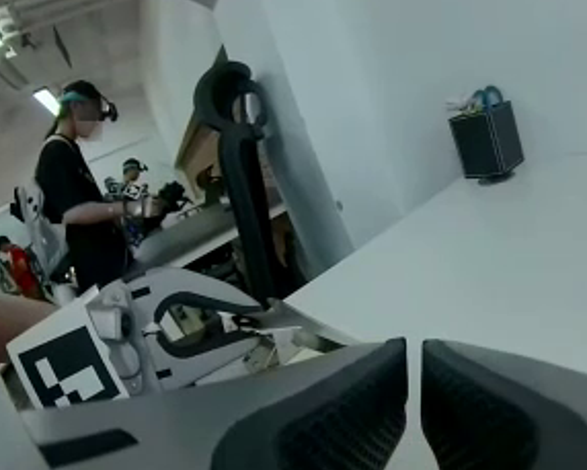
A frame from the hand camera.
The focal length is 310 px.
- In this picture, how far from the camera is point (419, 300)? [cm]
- 28.6 cm.
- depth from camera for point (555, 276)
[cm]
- 20.5 cm.
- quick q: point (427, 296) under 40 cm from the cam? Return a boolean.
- True
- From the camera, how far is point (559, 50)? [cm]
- 30.7 cm.
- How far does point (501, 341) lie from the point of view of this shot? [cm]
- 18.8 cm.
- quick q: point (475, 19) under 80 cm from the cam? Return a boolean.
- True
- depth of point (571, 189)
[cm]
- 29.7 cm.
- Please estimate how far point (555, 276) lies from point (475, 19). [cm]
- 49.0 cm.
